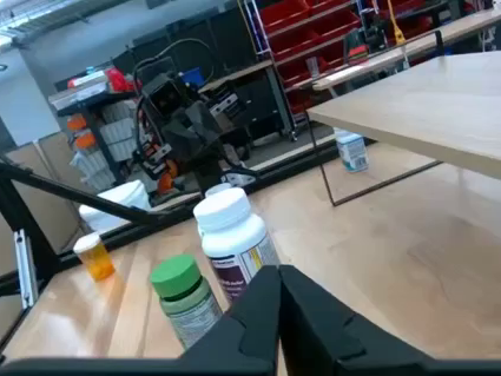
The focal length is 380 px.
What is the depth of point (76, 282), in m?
0.676
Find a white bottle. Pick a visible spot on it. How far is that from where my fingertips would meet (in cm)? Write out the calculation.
Where the fingertips would meet: pixel (276, 279), depth: about 10.9 cm
White bottle: pixel (238, 246), depth: about 33.6 cm
Ahead = object depth - fingertip depth = 33.6 - 10.9 = 22.7 cm
Right of the fingertips: about -1.1 cm
Down from the fingertips: about 1.0 cm
Total distance = sqrt(ahead^2 + right^2 + down^2) = sqrt(22.7^2 + (-1.1)^2 + 1.0^2) = 22.7 cm
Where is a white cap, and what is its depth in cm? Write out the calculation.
Pixel: (222, 210)
Edges: (196, 220), (247, 199)
Size in pixels = sqrt((247 - 196)^2 + (220 - 199)^2) = 55 px
Physical size: about 5.0 cm
Distance from the camera = focal length * physical size / size in pixels = 380 * 5.0 / 55 = 34.5 cm
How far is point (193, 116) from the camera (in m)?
0.554
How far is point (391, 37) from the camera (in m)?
2.767
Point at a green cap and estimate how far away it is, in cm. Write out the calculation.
Pixel: (175, 276)
Edges: (153, 287), (196, 265)
Size in pixels = sqrt((196 - 153)^2 + (287 - 265)^2) = 48 px
Physical size: about 4.2 cm
Distance from the camera = focal length * physical size / size in pixels = 380 * 4.2 / 48 = 33.2 cm
